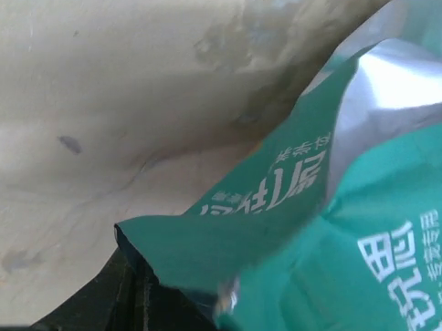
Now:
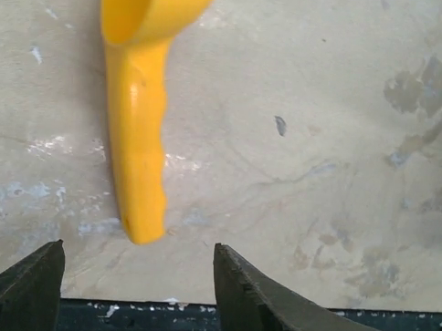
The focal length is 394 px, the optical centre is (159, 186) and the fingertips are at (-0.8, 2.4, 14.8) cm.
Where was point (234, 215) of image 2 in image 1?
[66, 243]
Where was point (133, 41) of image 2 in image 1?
out of view
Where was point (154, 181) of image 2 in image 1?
out of view
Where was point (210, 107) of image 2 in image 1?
out of view
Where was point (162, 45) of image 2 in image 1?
out of view
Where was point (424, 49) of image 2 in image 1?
out of view
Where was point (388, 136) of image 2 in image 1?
[226, 101]
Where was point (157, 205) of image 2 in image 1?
out of view
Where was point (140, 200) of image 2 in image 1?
out of view
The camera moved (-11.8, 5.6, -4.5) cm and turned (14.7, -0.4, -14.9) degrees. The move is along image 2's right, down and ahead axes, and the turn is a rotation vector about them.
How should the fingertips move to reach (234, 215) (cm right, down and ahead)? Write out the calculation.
In image 1: (66, 243)
Lens distortion: small
Without the rotation = (66, 243) rotated by (-14.7, 0.4, 14.9) degrees = (37, 323)
Disparity in x = 37 - 234 = -197 px
Pixels from centre = 37 - 159 = -122 px
Depth = (focal length · move right - pixels from centre · move ahead) / disparity = (394 · (-11.8) - (-122) · (-4.5)) / (-197) = (-4649.2 - 549) / (-197) = -5198.2 / (-197) = 26.4 cm
Right of the camera = (x - centre x) · depth / focal length = (234 - 159) · 26.4 / 394 = 5.0 cm
Down from the camera = (y - centre y) · depth / focal length = (215 - 186) · 26.4 / 394 = 1.9 cm
From the fingertips = (right, down, depth) - fingertips = (5.0, 1.9, 26.4) - (-0.8, 2.4, 14.8) = (5.8, -0.5, 11.6) cm
Between the fingers? no
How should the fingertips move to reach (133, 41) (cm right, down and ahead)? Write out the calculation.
In image 1: out of view, so can't triangulate
Estimated depth ≈ 15.2 cm
Right of the camera = (x - centre x) · depth / focal length = (133 - 159) · 15.2 / 394 = -1.0 cm
Down from the camera = (y - centre y) · depth / focal length = (41 - 186) · 15.2 / 394 = -5.6 cm
From the fingertips = (right, down, depth) - fingertips = (-1.0, -5.6, 15.2) - (-0.8, 2.4, 14.8) = (-0.2, -8.0, 0.4) cm
Between the fingers? no
